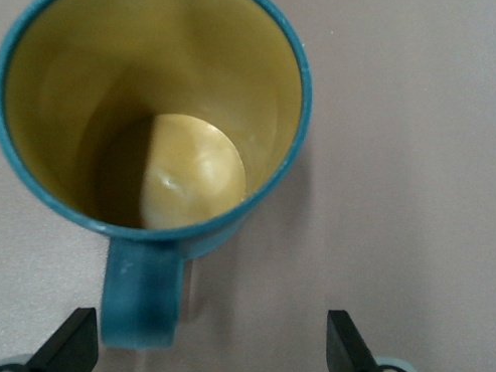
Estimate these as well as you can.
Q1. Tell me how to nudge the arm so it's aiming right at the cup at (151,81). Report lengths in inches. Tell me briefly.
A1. 1.0 in to the left and 3.9 in up.

